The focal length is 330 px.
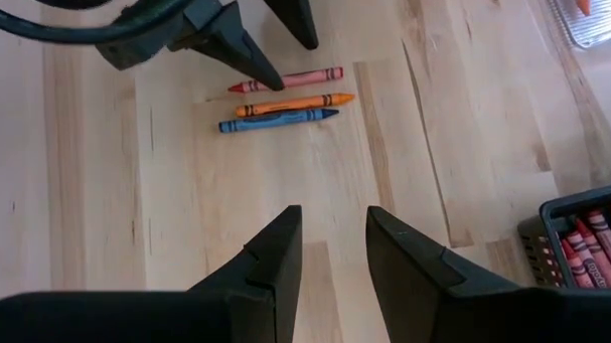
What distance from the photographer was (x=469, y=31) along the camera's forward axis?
264 millimetres

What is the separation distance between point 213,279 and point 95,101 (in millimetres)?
267

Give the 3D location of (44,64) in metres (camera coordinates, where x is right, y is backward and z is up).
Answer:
(-0.218, -0.273, 0.089)

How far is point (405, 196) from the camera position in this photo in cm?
24.1

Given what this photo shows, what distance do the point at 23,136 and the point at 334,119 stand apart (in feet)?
0.81

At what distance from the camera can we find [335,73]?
0.840 ft

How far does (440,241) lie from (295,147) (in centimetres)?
12.7

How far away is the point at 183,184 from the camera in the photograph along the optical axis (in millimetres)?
250

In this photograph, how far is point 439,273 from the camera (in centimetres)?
6.4

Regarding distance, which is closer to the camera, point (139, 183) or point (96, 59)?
point (139, 183)

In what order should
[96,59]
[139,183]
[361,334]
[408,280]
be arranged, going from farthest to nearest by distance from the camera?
1. [96,59]
2. [139,183]
3. [361,334]
4. [408,280]

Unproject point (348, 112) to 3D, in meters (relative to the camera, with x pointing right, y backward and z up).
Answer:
(0.034, -0.255, 0.046)

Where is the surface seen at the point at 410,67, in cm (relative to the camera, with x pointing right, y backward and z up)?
(8.4, -26.0, 8.3)

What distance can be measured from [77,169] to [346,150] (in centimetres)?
21.0

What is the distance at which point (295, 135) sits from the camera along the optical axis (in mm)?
253

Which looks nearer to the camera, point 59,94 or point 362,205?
point 362,205

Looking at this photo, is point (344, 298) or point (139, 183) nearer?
point (344, 298)

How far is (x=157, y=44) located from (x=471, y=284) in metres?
0.17

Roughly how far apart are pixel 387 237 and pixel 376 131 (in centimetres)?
17.6

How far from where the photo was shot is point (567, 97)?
250 millimetres

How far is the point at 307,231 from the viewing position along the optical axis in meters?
0.24

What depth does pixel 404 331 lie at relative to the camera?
7.8cm

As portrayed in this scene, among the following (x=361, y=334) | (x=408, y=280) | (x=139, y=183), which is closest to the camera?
(x=408, y=280)
